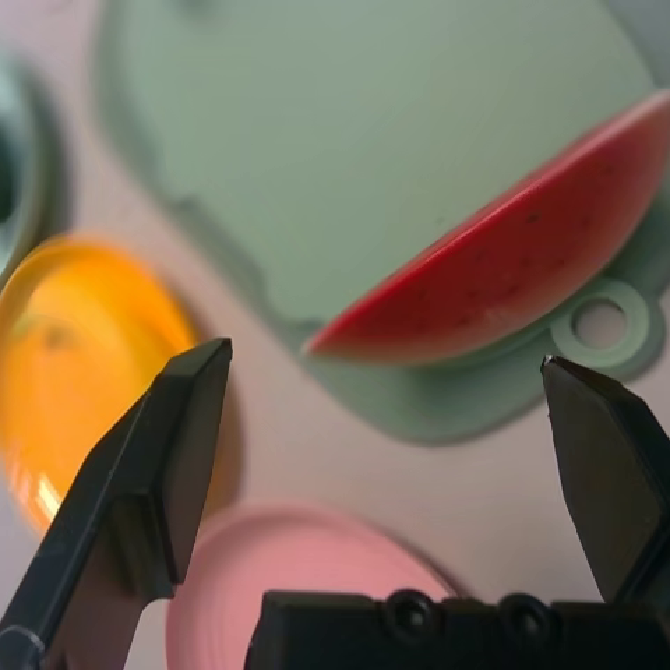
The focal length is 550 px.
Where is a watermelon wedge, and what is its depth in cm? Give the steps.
Location: (540, 240)
Edges: (375, 360), (669, 150)
Apparent span = √((669 - 375)² + (360 - 150)²) = 361 px
True span ≈ 11.1 cm
Distance = focal length × true span / apparent span = 550 × 11.1 / 361 = 16.9 cm
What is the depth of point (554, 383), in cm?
11.7
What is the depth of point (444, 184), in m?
0.237
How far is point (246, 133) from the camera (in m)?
0.287
